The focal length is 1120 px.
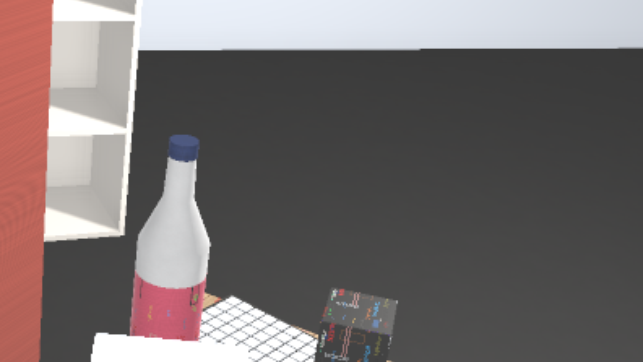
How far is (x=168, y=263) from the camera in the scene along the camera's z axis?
114.1cm

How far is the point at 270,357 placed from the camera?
130.6cm

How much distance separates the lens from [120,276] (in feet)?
8.713

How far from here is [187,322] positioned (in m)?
1.180

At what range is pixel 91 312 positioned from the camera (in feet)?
8.179
